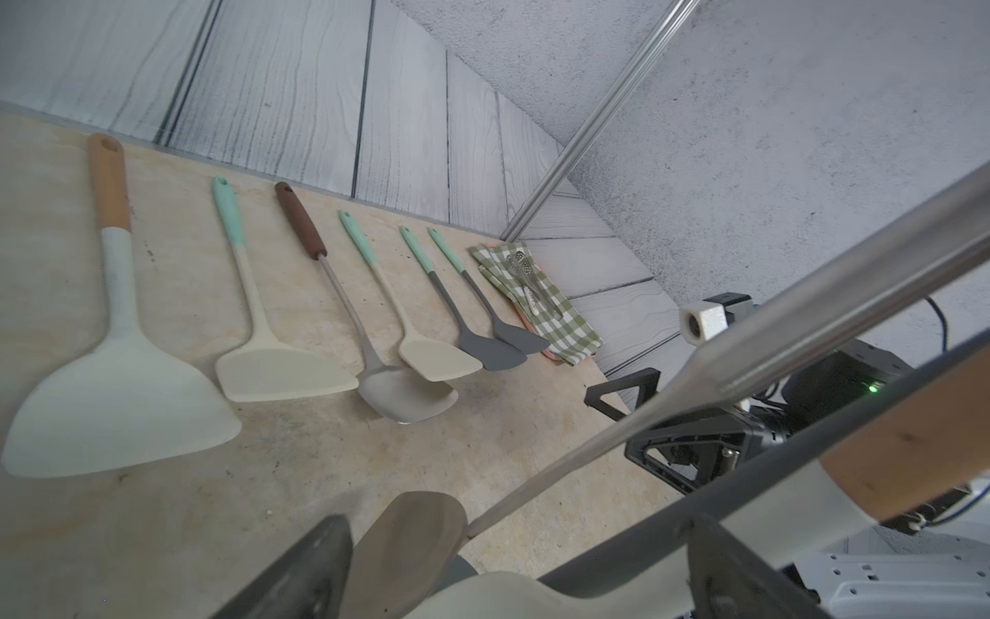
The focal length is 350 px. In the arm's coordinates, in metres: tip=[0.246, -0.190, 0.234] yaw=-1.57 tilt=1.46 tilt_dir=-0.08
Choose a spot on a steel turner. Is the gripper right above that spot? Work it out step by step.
Steel turner: pixel (856, 289)
Going straight down, the gripper lands: below the image
Error right in the image ≈ 0.049 m
Error up in the image ≈ 0.037 m
Image right, in the arm's axes = (cos(yaw), sin(yaw)) = (cos(-1.57), sin(-1.57)) = (0.001, -1.000)
Image up, in the arm's axes = (-sin(yaw), cos(yaw)) = (1.000, 0.001)
Move = error right × image right + error up × image up = 0.049 × (0.001, -1.000) + 0.037 × (1.000, 0.001) = (0.037, -0.049) m
New position = tip + move = (0.246, -0.190) + (0.037, -0.049) = (0.283, -0.239) m
Length of the move = √(0.037² + (-0.049)²) = 0.061 m
Lined up (within 0.02 m)? 0.061 ≥ 0.02, so no
